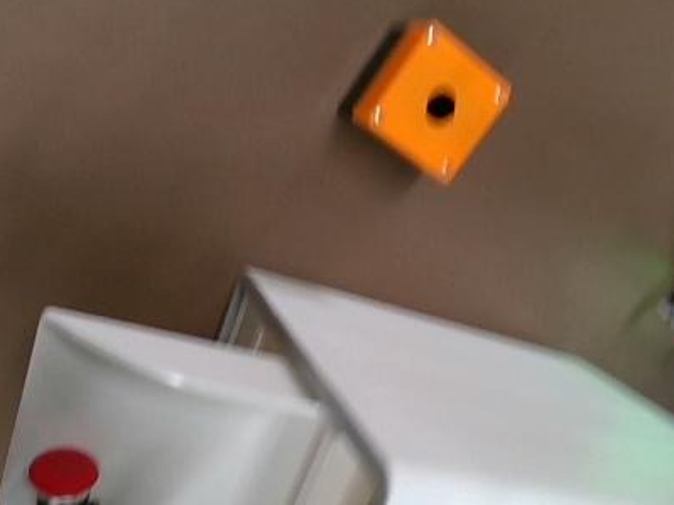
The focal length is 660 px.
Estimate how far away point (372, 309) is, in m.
0.537
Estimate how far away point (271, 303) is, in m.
0.452
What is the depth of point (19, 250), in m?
0.484
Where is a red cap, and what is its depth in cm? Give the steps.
Pixel: (63, 472)
Endpoints: (29, 472), (98, 472)
Size in the image = 98 − 29 = 69 px
Real size ≈ 3.8 cm
Distance = focal length × real size ÷ size in the image = 660 × 3.8 ÷ 69 = 36.3 cm
